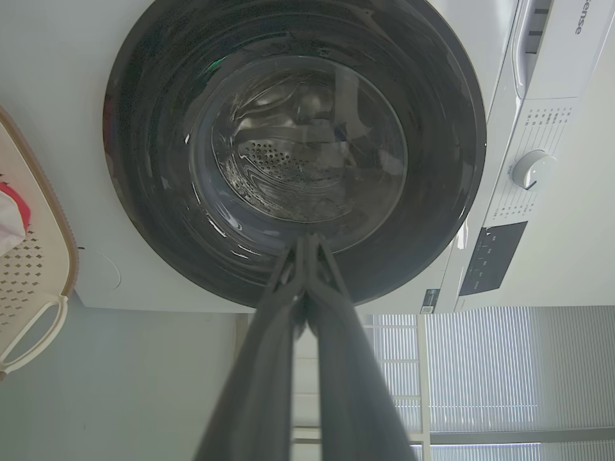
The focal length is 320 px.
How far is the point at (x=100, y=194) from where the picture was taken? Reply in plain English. The distance from the camera to the point at (x=100, y=194) comes out to 48.7 centimetres.
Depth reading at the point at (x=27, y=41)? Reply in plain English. The point at (x=27, y=41) sits 37.0 centimetres from the camera.
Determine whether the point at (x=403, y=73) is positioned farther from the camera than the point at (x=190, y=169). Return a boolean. false
